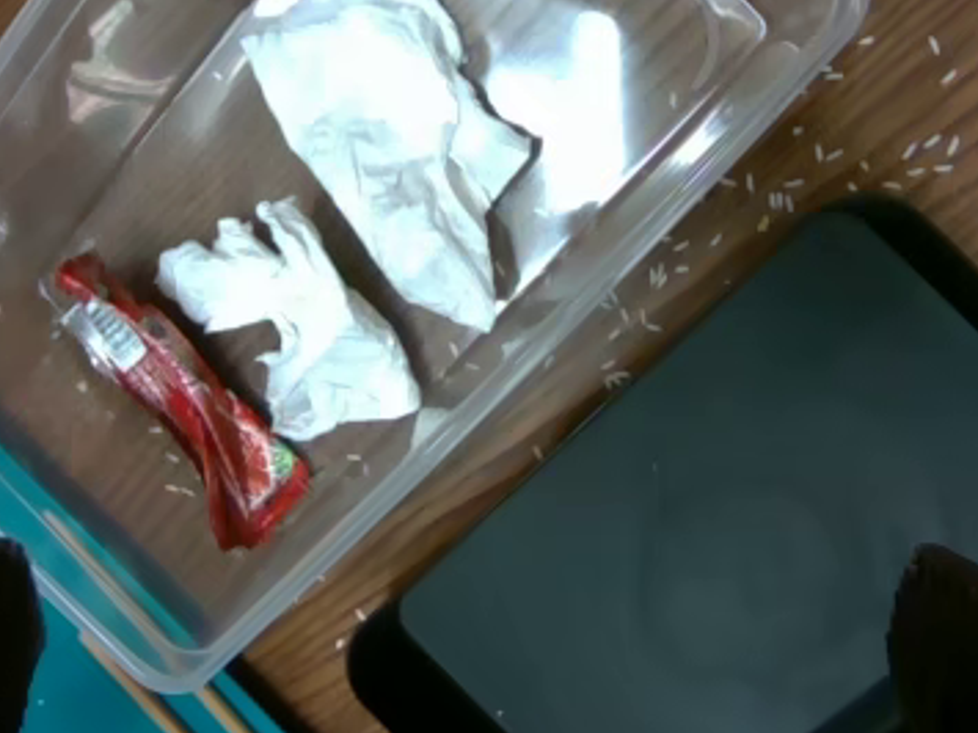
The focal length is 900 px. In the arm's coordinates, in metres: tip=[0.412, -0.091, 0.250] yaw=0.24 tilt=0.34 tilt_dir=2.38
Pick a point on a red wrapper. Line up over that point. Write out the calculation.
Red wrapper: at (141, 351)
Where the gripper would land: (571, 304)
Offset right in the image ≈ -0.177 m
Offset up in the image ≈ -0.040 m
Image right, in the arm's axes = (cos(yaw), sin(yaw)) = (cos(0.24), sin(0.24)) = (0.971, 0.238)
Image up, in the arm's axes = (-sin(yaw), cos(yaw)) = (-0.238, 0.971)
Move = offset right × image right + offset up × image up = -0.177 × (0.971, 0.238) + (-0.040) × (-0.238, 0.971) = (-0.162, -0.081) m
Goal = tip + move = (0.412, -0.091) + (-0.162, -0.081) = (0.250, -0.172) m
Length of the move = √((-0.162)² + (-0.081)²) = 0.181 m
Lined up already (within 0.02 m)? 0.181 ≥ 0.02, so no
